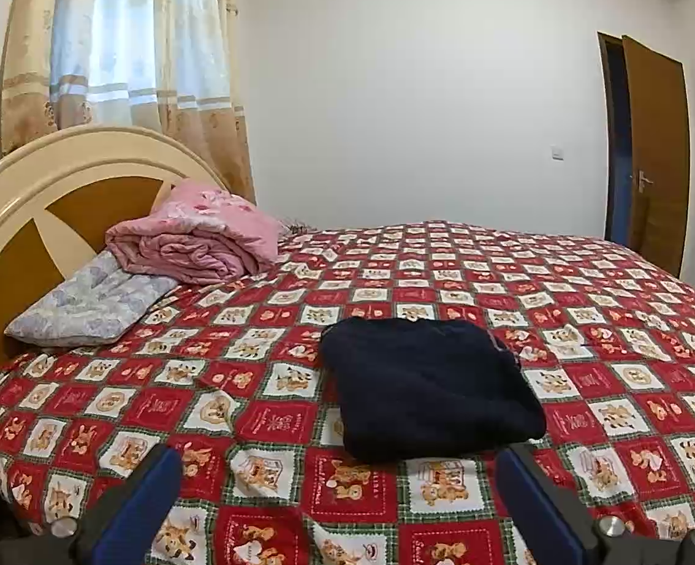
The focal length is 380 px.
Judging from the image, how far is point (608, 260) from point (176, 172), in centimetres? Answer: 167 centimetres
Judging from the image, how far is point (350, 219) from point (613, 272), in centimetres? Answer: 174 centimetres
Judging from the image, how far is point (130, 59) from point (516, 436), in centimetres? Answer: 160 centimetres
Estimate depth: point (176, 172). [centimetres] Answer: 138 centimetres
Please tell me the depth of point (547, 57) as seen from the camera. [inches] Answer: 81 inches
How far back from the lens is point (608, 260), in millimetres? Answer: 1103 millimetres
